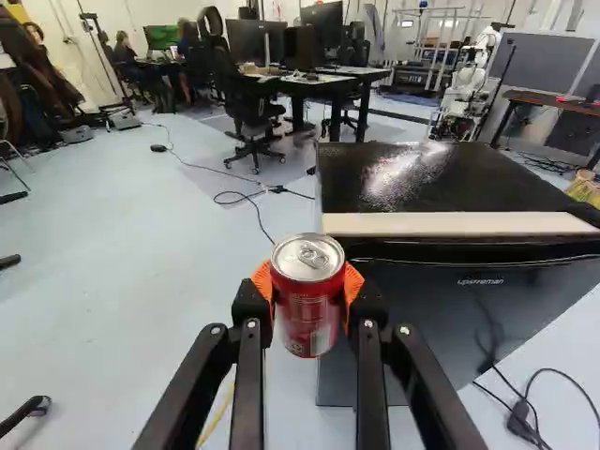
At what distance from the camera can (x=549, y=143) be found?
249.2 cm

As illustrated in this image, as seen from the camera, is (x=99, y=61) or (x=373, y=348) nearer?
(x=373, y=348)

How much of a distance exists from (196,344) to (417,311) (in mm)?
390

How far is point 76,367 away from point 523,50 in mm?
4412

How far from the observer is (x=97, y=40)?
3806 millimetres

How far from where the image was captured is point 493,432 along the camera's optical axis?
0.760 metres

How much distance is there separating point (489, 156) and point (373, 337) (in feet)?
2.099

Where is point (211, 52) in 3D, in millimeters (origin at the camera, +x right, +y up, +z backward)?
(-715, 1331, -1615)

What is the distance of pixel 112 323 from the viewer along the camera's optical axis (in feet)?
3.353

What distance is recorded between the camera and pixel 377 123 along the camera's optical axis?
3.650 metres

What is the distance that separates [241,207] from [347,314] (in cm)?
174.7

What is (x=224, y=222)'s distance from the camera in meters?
1.624

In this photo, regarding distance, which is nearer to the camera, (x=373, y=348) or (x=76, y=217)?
(x=373, y=348)

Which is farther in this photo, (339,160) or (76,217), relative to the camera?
(76,217)

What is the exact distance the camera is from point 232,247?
1425 millimetres

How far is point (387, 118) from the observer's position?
3.874m

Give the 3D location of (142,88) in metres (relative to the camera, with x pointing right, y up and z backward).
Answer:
(-3.431, 3.019, -4.537)
